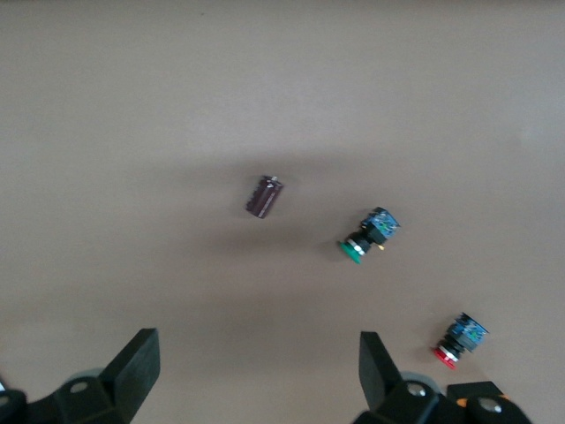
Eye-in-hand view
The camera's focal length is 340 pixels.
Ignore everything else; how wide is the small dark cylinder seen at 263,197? 31 mm
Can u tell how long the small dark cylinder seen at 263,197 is 58 mm
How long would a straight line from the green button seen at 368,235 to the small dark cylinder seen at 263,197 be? 150 mm
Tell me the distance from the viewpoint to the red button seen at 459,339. 495 mm
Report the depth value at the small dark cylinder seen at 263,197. 439 mm
